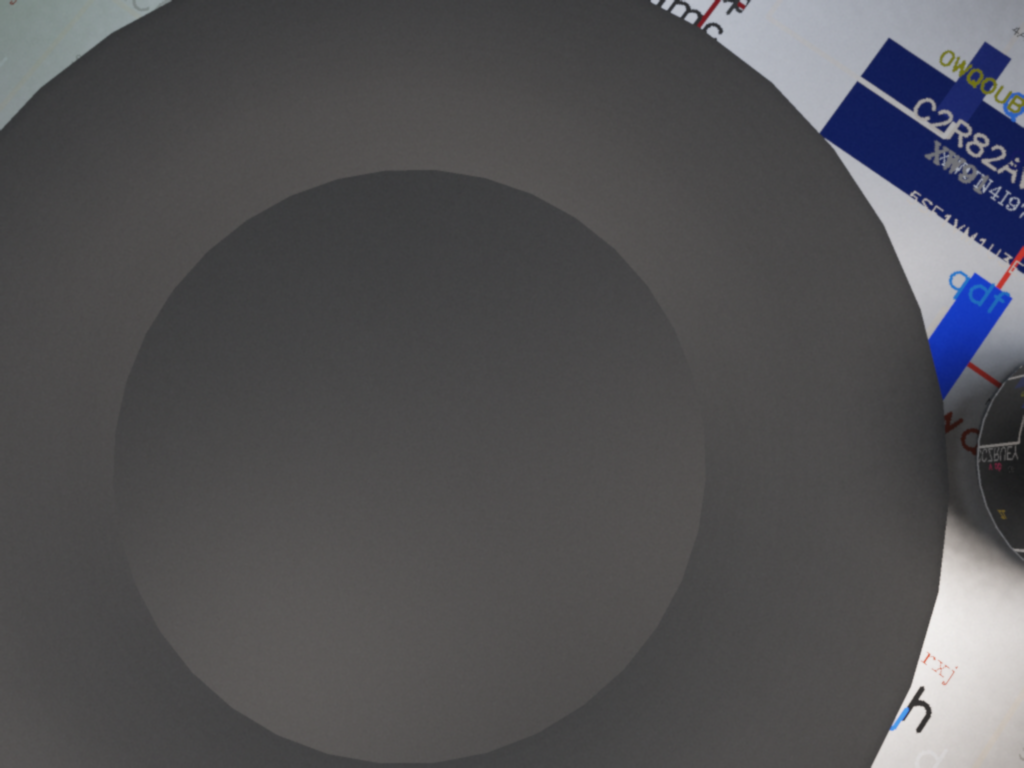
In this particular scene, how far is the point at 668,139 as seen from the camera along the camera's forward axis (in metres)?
0.24

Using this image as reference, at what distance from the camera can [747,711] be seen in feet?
0.73

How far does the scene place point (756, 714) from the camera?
0.22 meters

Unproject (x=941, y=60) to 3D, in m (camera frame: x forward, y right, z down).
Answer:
(0.256, 0.120, -0.090)

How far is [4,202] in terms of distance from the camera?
0.770 feet

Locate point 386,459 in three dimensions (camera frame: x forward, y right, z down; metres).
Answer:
(0.238, -0.033, 0.020)

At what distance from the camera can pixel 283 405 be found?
240 millimetres

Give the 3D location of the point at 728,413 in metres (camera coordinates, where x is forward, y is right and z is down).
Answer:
(0.237, 0.056, 0.008)

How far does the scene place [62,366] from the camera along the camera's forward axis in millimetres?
237

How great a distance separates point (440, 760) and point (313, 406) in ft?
0.31

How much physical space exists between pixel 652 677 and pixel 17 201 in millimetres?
202

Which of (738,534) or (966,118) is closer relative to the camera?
(738,534)

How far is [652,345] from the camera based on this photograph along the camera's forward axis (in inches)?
9.51

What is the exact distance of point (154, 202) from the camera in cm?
24.1

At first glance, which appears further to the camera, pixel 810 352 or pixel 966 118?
pixel 966 118

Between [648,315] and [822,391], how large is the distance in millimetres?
48

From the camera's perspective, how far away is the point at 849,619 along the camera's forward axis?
222 millimetres

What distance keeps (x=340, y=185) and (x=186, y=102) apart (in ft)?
0.15
